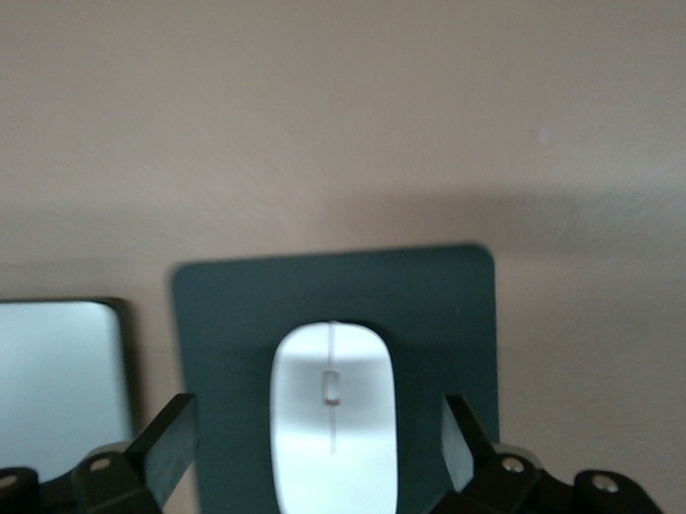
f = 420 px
> Q: in the gripper frame, how should the end effector translate to align with the white oval mouse located at (331, 427)? Answer in inches. Leave out the unit. Count right and down as positive.
[+0.1, +0.8]
